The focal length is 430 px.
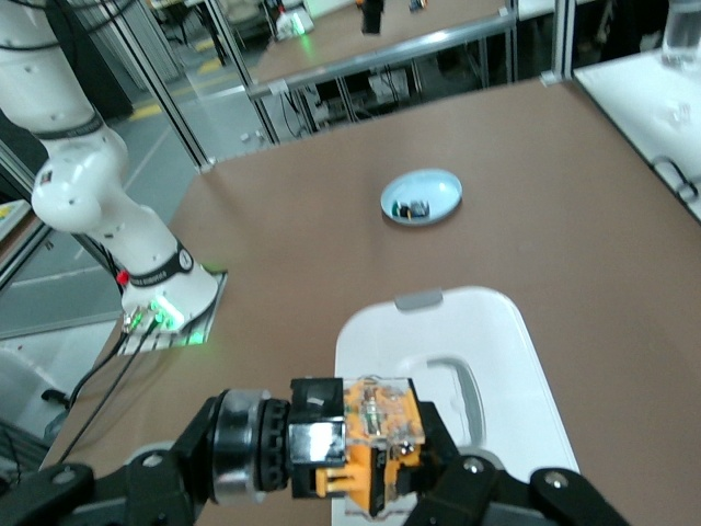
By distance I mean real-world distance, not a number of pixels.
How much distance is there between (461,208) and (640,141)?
0.414 m

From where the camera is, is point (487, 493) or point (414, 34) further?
point (414, 34)

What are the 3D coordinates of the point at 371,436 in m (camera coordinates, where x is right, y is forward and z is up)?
(0.005, 0.121, -0.049)

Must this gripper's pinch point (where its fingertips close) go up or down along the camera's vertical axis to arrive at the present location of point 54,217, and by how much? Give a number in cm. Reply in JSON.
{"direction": "up", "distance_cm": 13.4}

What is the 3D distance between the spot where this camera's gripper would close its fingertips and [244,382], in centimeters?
63.3

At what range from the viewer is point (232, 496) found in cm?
12.0

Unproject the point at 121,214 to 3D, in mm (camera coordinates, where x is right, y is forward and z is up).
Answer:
(-405, 735, 89)

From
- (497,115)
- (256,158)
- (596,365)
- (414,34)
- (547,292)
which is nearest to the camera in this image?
(596,365)

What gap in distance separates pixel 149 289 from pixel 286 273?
277 millimetres

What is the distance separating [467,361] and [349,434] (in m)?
0.400

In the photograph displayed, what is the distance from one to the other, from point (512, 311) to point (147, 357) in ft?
2.354

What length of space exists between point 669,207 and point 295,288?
2.387 ft

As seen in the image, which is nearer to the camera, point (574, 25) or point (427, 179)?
point (427, 179)

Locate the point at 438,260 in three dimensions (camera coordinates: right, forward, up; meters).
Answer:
(0.168, 0.832, 0.009)

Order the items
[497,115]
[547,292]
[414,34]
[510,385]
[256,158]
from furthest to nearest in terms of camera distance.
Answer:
[414,34] > [256,158] > [497,115] > [547,292] > [510,385]

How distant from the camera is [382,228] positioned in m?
0.948

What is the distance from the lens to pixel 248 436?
0.120 meters

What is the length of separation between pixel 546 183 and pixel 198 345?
80.1 centimetres

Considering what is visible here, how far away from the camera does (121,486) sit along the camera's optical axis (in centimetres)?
10.7

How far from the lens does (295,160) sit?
1.292m

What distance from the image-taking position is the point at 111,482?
4.37 inches

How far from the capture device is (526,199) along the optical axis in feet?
2.912

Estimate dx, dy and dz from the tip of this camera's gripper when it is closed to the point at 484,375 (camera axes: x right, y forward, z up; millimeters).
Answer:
(159, 311, -64)

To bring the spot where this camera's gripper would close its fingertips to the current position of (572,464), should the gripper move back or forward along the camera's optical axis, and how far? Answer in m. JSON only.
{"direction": "forward", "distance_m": 0.224}

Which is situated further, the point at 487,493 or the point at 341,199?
the point at 341,199

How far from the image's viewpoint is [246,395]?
5.28 inches

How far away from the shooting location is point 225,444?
0.121 m
